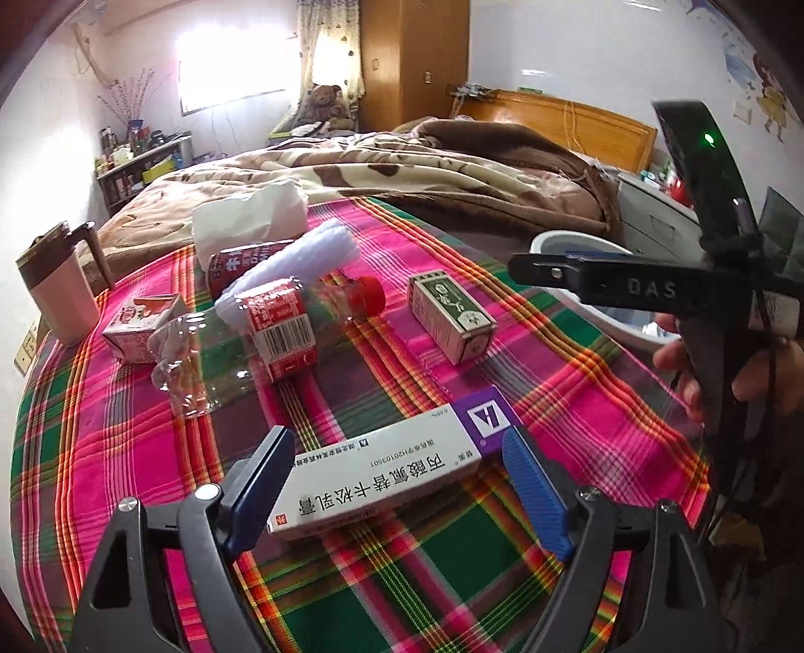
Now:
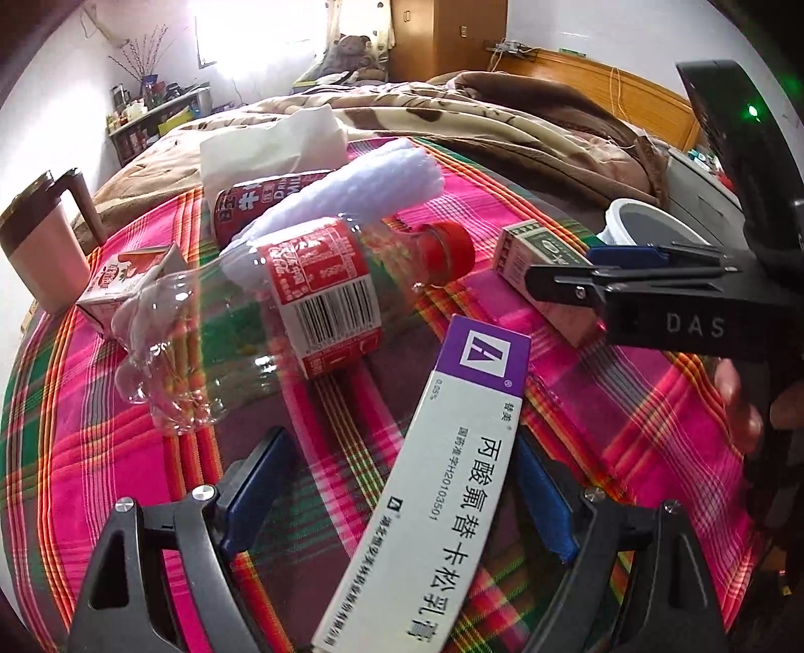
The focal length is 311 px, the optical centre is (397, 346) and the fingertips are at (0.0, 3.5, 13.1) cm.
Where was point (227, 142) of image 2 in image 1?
[212, 212]
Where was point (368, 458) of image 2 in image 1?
[314, 435]
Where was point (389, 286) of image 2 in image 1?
[320, 321]
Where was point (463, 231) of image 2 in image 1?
[376, 283]
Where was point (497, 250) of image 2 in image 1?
[408, 293]
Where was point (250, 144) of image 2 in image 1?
[231, 215]
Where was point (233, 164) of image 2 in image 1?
[219, 231]
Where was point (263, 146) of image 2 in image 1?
[241, 216]
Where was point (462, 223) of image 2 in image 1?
[390, 273]
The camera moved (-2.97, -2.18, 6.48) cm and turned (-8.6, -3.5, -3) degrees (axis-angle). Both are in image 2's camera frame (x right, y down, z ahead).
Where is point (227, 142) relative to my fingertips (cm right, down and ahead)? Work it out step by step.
Same point in image 1: (212, 212)
Lens distortion: too large to triangulate
Depth ≈ 19.6 cm
Right of the camera ≈ -14.8 cm
Down from the camera ≈ -17.8 cm
Offset = (right, down, depth) - fingertips = (-14.8, -17.8, 19.6) - (0.0, 3.5, 13.1) = (-14.8, -21.3, 6.5) cm
If I closed now, would that point be between the fingertips? no
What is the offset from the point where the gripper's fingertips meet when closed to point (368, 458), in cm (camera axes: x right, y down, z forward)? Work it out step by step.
Same point in image 1: (314, 435)
Lens distortion: small
With the camera's turn undone = (314, 435) rotated by (8.6, 3.5, 3) degrees = (333, 382)
Disparity in y = 382 - 458 = -76 px
Pixels from centre = 382 - 346 = 36 px
Depth = (focal length * move down - pixels from centre * move ahead) / disparity = (311 * (-2.18) - 36 * 6.48) / (-76) = (-677.98 - 233.28) / (-76) = -911.26 / (-76) = 12.0 cm
Right of the camera ≈ -1.2 cm
Down from the camera ≈ 4.5 cm
Offset = (right, down, depth) - fingertips = (-1.2, 4.5, 12.0) - (0.0, 3.5, 13.1) = (-1.2, 1.0, -1.1) cm
If I closed now, would that point be between the fingertips? yes
